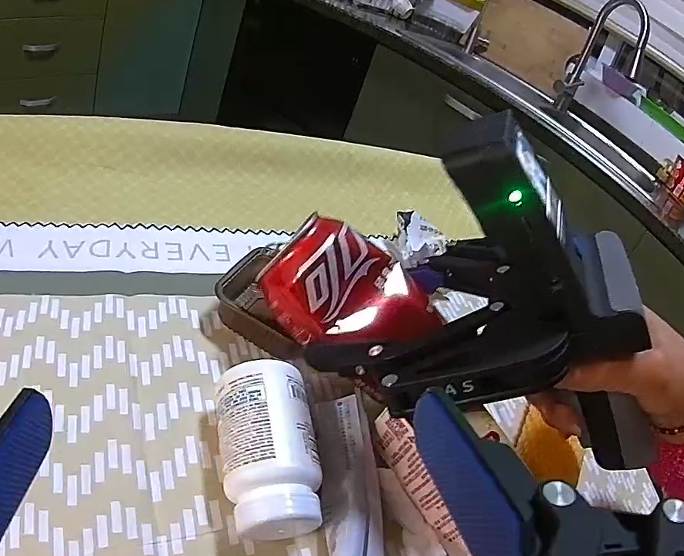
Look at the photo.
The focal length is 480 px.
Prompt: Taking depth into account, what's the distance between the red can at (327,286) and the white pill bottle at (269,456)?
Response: 3.8 in

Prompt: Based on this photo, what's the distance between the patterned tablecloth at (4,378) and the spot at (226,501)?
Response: 5.4 in

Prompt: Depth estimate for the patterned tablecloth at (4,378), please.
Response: 8.0 in

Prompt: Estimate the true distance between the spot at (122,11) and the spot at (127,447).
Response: 68.0 in

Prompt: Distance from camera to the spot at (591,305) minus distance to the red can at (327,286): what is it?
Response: -2.7 in

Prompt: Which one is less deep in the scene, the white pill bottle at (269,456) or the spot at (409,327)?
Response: The white pill bottle at (269,456)

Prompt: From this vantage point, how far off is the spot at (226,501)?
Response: 8.4 in

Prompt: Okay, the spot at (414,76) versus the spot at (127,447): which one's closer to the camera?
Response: The spot at (127,447)

